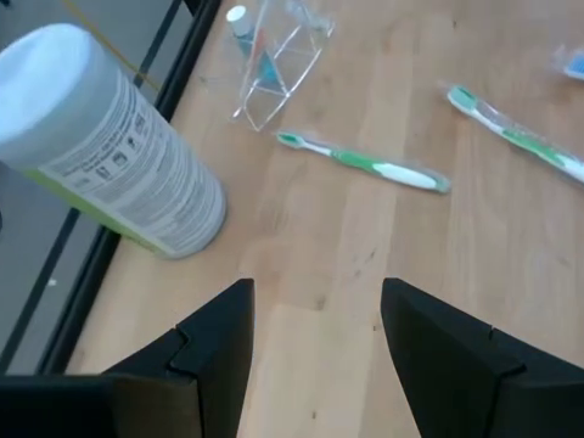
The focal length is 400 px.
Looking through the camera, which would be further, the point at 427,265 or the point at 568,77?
the point at 568,77

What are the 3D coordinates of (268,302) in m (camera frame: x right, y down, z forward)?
(-0.022, 0.077, 0.364)

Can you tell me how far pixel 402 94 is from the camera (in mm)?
423

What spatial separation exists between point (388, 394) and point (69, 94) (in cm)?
30.7

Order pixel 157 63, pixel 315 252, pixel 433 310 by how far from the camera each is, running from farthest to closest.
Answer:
1. pixel 157 63
2. pixel 315 252
3. pixel 433 310

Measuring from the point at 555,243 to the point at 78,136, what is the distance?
0.361m

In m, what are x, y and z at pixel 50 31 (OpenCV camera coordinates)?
(-0.171, -0.133, 0.272)

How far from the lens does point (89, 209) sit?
311 mm

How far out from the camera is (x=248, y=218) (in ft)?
1.350

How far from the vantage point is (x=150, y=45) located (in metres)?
2.099

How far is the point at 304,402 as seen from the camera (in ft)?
1.041

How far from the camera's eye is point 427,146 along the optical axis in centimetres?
38.7

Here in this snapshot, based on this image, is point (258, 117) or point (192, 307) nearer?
point (192, 307)

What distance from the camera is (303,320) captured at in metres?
0.347

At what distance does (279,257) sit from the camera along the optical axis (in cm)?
38.2

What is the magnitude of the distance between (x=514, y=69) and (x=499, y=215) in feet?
0.535

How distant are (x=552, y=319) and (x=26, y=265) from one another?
1.899 metres

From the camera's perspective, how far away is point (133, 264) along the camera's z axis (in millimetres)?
429

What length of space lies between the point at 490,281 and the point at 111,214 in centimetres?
31.2

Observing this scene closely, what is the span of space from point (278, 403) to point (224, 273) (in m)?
0.132

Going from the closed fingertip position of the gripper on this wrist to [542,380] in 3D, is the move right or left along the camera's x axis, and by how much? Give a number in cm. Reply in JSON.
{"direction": "right", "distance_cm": 2.9}

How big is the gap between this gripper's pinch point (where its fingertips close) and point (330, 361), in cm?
23.9

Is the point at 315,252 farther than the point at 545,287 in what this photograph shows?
Yes

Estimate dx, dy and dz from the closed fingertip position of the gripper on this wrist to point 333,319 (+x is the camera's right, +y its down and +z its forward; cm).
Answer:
(3.0, 6.6, 23.1)

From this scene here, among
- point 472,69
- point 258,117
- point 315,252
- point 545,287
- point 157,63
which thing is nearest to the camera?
point 545,287

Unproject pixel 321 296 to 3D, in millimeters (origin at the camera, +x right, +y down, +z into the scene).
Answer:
(26, 69, 352)

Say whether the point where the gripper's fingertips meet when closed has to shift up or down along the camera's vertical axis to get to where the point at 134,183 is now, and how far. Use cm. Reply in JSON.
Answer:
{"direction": "up", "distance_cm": 4.8}
